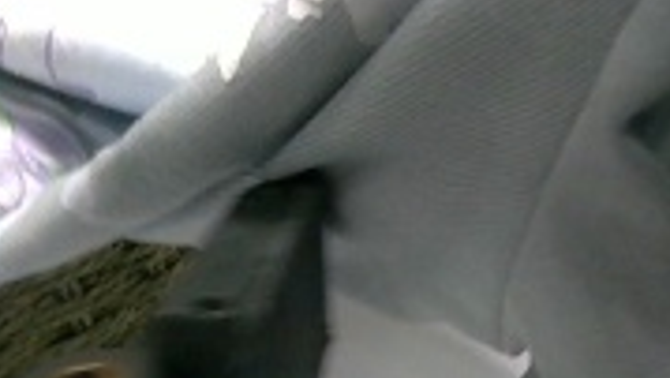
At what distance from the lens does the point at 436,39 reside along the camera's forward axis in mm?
83

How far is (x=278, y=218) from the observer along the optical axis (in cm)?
9.1

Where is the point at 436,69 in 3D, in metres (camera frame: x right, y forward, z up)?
(0.011, 0.085, 0.013)

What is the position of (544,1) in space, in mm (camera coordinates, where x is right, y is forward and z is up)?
(20, 76, 18)

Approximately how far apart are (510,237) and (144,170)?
46 mm

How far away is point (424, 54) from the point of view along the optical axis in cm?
8.4

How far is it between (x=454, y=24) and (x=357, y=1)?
12 mm

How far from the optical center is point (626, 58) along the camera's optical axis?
7.6 centimetres

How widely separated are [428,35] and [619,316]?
0.121ft

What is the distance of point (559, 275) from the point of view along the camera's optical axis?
3.46 inches

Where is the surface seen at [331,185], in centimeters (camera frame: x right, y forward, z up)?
(0.0, 9.8, 0.0)

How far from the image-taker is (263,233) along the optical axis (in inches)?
3.50

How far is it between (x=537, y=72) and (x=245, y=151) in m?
0.04

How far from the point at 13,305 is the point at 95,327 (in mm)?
25

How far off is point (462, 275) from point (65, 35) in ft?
0.33

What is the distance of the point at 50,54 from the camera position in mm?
162

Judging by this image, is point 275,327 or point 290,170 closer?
point 275,327

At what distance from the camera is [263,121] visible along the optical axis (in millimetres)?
96

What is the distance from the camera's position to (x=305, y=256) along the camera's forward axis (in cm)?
9.1
